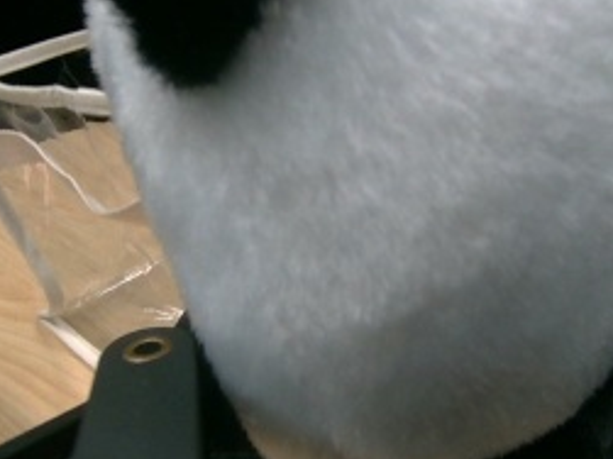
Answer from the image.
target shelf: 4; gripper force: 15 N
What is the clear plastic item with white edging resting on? a light wooden surface
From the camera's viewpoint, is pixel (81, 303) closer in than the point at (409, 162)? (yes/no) no
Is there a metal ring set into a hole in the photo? Yes, there is a brass-coloured ring near the rounded end of a dark piece.
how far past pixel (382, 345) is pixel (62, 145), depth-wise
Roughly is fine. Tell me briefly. by 24 cm
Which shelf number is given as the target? shelf 4
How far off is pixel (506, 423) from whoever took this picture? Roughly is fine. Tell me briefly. Approximately 7 cm.
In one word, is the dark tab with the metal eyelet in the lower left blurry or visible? Visible
